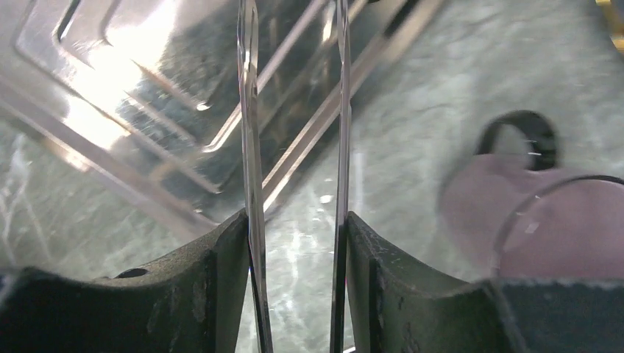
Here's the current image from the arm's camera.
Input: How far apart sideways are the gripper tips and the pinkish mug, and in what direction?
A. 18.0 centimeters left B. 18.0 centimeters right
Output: B
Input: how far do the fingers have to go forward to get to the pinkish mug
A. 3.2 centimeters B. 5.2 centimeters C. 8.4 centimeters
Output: A
